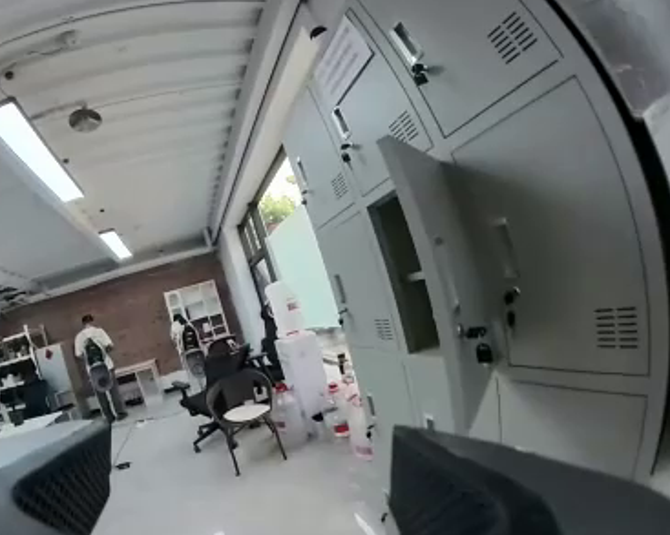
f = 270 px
1. Looking at this photo, what's the depth of the open door at pixel (453, 283)? Tell me briefly.
Maybe 1.3 feet.
2. Looking at this photo, what's the depth of the spot at (218, 42)? Tell me briefly.
Maybe 4.8 feet.
3. Looking at this photo, what's the depth of the spot at (261, 114)? Tell me briefly.
Maybe 6.8 feet.
